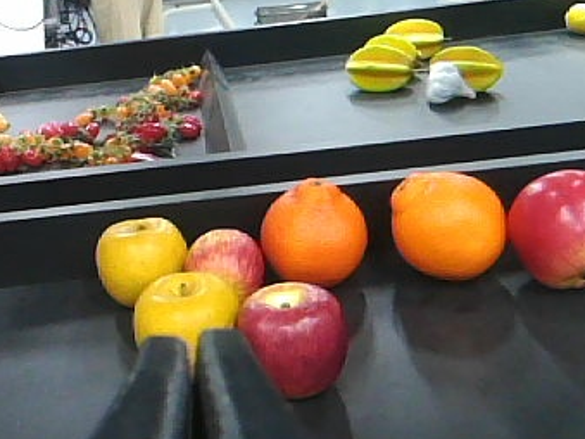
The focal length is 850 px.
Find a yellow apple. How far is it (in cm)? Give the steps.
Pixel: (185, 308)
Edges: (139, 297), (232, 326)
Size in pixels = √((232 − 139)² + (326 − 297)²) = 97 px
True size ≈ 7.6 cm
Depth = focal length × true size ÷ size in pixels = 850 × 7.6 ÷ 97 = 66.6 cm
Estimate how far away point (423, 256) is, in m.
0.73
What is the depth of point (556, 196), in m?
0.70
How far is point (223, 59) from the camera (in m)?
1.59
